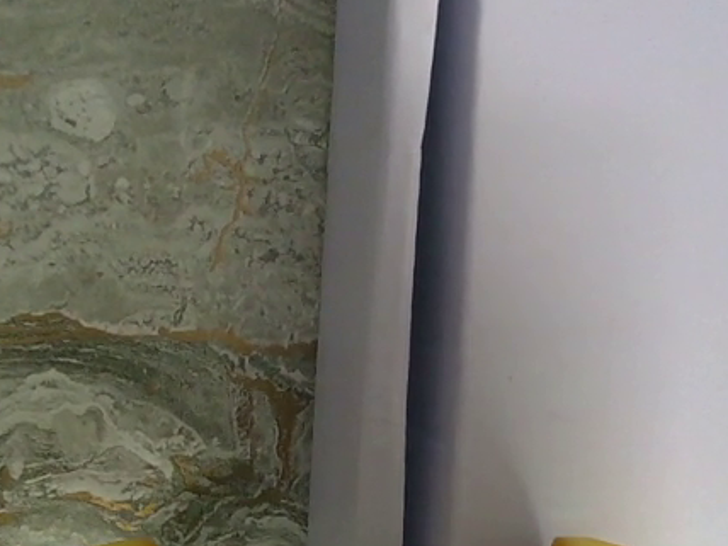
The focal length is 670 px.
Given 20 cm, is point column 346, row 364 nearer the camera than that? Answer yes or no.
Answer:
yes
Say the depth of the box located at column 642, row 259. Use centimetres. Leave out the unit.
Answer:
10.3
How far from the camera would you say point column 495, row 455 is (centimetres)? Leave out the unit.
Answer:
9.4
Compare the depth of point column 369, row 376 and point column 259, row 140. Which is farther?
Answer:
point column 259, row 140
How far is point column 77, row 179 from me, looking through this camera (centimetres)? Leave out the unit.
Answer:
11.1
Determine the distance from point column 259, row 140 to point column 711, row 397. Use centimetres. Leave out the unit.
Answer:
8.9
